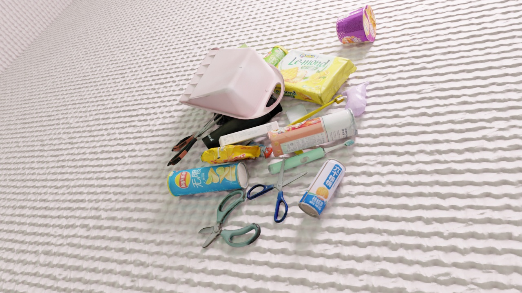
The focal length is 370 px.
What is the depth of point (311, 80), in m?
1.075
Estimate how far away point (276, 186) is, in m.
0.899
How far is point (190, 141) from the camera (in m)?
1.107
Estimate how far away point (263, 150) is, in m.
1.010
